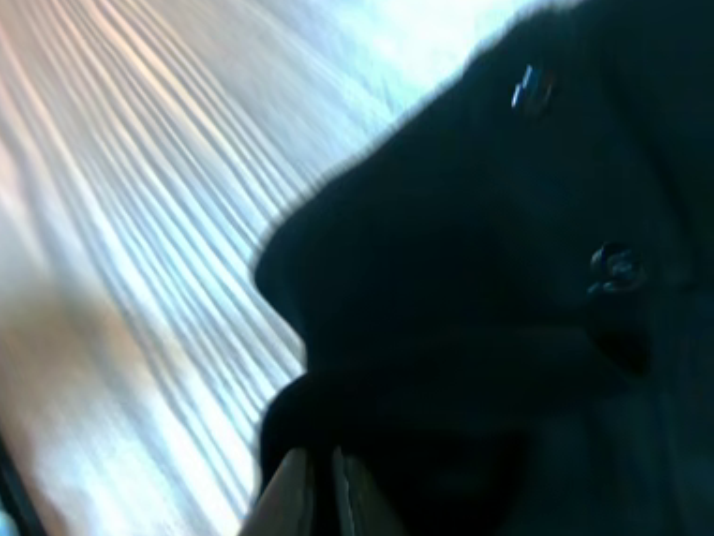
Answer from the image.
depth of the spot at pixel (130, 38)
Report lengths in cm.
30.6 cm
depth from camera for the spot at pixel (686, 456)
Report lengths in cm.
12.9 cm
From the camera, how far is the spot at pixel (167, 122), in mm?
288 mm
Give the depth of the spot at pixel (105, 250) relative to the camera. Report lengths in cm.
30.1 cm
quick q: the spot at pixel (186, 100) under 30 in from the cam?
yes
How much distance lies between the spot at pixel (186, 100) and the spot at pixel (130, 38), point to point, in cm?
5.8 cm
